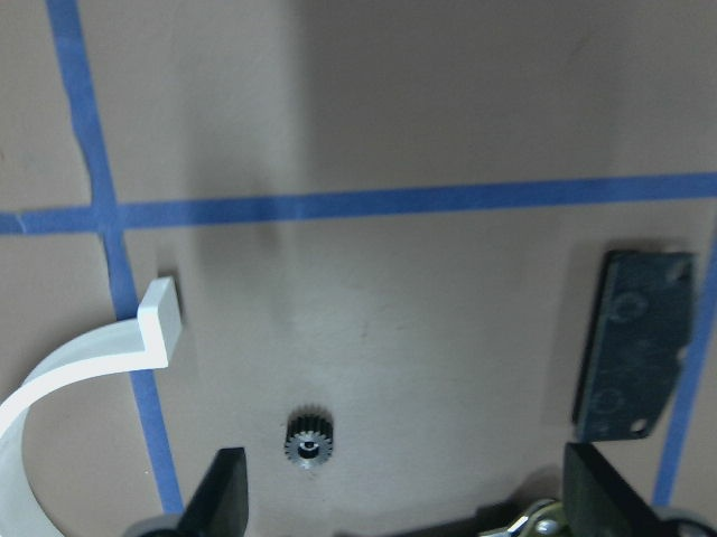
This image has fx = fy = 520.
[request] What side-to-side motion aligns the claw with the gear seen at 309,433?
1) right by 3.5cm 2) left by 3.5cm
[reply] 2
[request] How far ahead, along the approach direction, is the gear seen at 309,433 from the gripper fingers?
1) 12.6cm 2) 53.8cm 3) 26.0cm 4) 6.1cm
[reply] 4
